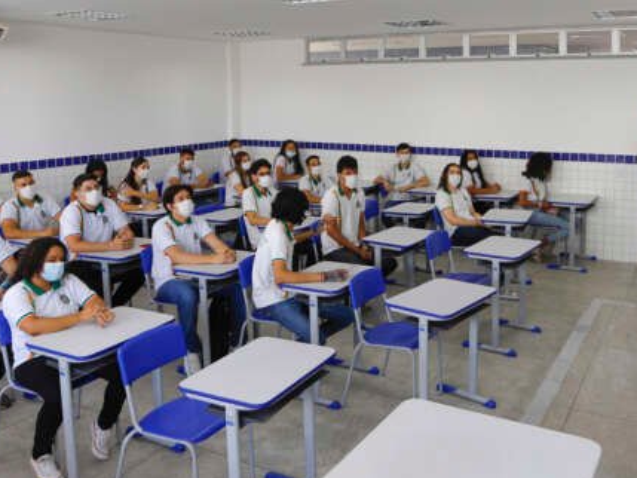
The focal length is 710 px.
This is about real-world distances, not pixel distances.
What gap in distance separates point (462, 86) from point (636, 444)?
21.8 feet

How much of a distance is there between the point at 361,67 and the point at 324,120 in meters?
1.05

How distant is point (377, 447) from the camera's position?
6.86 feet

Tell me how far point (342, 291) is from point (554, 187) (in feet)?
18.0

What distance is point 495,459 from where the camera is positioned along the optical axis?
199 centimetres

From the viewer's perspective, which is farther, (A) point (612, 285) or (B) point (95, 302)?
(A) point (612, 285)

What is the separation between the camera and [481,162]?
31.7ft

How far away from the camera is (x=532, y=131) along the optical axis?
9217 millimetres

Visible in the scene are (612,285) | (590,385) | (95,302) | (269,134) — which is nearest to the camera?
(95,302)

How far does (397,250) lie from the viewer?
610 cm

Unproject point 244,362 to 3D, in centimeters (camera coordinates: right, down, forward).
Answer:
(-34, 57, 332)

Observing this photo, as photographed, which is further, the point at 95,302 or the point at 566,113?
the point at 566,113

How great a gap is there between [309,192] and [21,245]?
3.45 meters

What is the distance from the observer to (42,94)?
8.89 metres

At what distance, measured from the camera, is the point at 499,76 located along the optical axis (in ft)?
30.6

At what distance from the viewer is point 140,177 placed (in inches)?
337

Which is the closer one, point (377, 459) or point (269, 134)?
point (377, 459)

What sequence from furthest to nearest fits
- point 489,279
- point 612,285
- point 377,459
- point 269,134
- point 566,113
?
point 269,134
point 566,113
point 612,285
point 489,279
point 377,459

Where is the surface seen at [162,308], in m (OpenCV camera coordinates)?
(-1.46, 0.65, 6.86)

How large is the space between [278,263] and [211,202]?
5.77 meters

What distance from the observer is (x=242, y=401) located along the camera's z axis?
2.90m

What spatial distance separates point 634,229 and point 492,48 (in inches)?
121

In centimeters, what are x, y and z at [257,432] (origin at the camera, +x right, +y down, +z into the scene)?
(-36, 117, 433)
